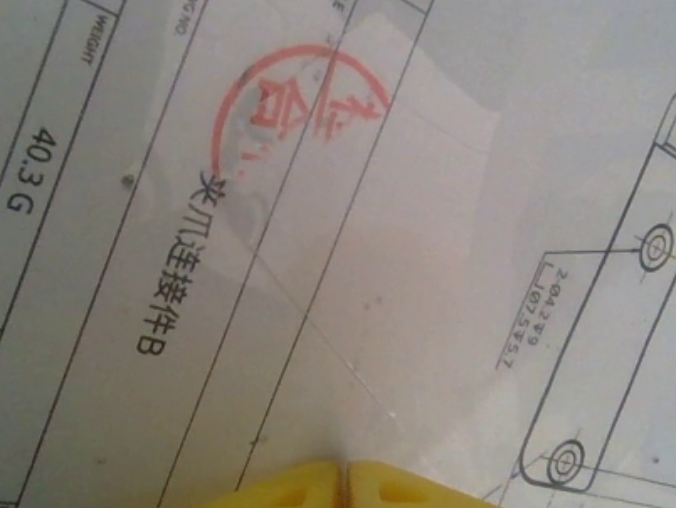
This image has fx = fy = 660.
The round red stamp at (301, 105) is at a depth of 8 centimeters.
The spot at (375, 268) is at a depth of 9 centimeters.
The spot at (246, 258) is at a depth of 8 centimeters.
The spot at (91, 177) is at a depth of 7 centimeters.
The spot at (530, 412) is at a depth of 11 centimeters.
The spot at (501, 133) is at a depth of 9 centimeters.
